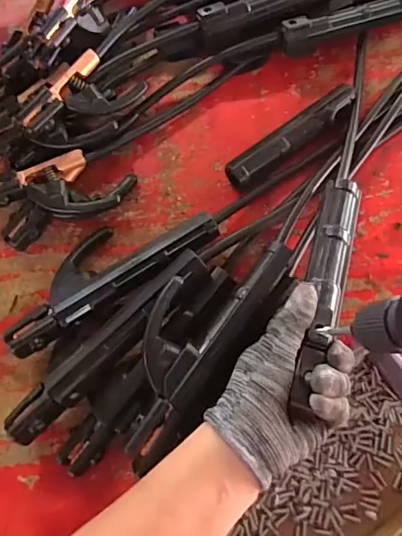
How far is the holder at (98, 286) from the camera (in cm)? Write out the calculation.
Edges: (4, 342), (208, 214)
Physical size ≈ 21.7 cm
Size in the image = √((208 - 4)² + (342 - 214)²) = 241 px
Focal length ≈ 470 px
Depth = focal length · physical size / size in the image = 470 · 21.7 / 241 = 42.3 cm
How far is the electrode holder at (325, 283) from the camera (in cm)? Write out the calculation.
Edges: (344, 179), (299, 419)
Physical size ≈ 19.2 cm
Size in the image = √((344 - 299)² + (419 - 179)²) = 244 px
Depth = focal length · physical size / size in the image = 470 · 19.2 / 244 = 37.0 cm
